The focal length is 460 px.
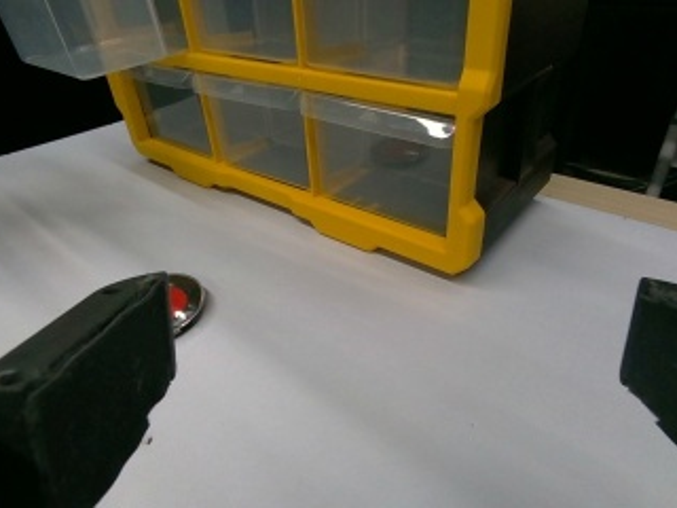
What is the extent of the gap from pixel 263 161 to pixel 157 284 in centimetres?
31.5

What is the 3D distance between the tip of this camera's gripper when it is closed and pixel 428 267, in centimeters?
21.2

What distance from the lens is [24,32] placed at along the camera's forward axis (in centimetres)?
35.6

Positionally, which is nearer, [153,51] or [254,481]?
[254,481]

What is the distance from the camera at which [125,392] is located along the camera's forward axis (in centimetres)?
7.6

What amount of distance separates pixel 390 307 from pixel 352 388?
0.065 meters

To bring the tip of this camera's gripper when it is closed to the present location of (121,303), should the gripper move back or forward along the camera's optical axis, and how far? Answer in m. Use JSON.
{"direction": "back", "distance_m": 0.034}

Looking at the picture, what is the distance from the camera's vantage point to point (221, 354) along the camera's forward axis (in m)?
0.265

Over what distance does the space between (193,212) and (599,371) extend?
0.329m

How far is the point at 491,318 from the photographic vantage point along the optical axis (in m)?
0.272

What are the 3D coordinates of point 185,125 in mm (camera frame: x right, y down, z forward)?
(-147, -123, 443)

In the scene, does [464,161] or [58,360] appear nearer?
[58,360]

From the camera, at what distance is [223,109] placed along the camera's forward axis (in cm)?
39.1

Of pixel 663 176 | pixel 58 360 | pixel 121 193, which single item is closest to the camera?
pixel 58 360

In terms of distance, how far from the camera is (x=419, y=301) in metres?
0.289

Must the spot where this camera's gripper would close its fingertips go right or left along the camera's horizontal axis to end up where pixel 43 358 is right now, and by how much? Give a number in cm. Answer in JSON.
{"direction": "left", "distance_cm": 5.2}

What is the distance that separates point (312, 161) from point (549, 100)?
6.86 inches

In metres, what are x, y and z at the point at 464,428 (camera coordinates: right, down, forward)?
(0.059, 0.082, 0.214)

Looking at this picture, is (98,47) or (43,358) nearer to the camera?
(43,358)

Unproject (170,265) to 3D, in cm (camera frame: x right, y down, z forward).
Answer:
(-12.4, 0.9, 34.2)

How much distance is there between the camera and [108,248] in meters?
0.368

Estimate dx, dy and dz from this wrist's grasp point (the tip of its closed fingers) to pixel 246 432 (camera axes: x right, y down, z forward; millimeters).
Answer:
(-56, 79, 109)

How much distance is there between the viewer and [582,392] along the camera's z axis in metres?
0.224

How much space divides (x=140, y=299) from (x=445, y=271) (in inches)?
10.01

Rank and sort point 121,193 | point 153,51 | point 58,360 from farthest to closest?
point 121,193 → point 153,51 → point 58,360

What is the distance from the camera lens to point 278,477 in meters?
0.201

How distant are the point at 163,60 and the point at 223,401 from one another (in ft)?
0.982
